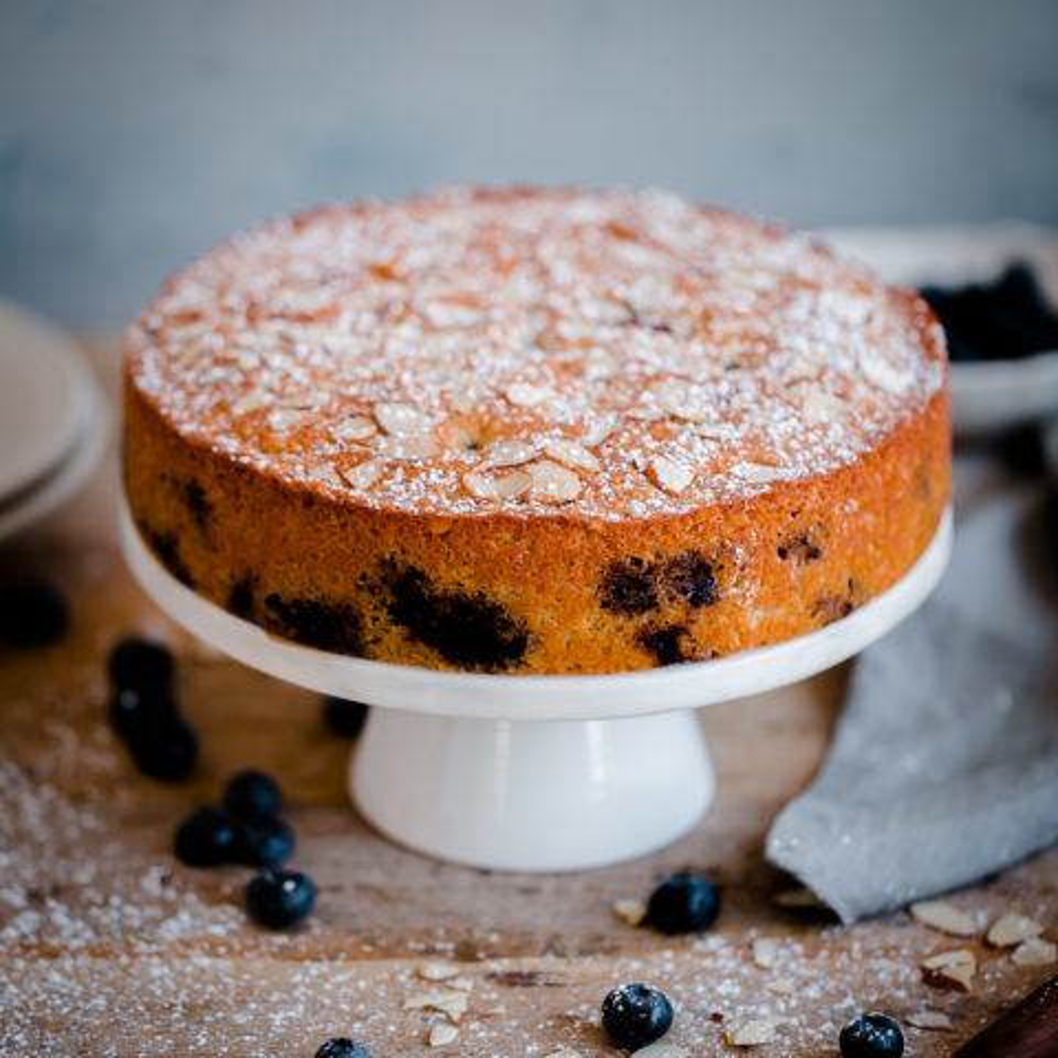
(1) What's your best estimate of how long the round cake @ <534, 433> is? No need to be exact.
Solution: About 18 centimetres
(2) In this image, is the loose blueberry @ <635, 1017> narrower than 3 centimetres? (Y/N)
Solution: Y
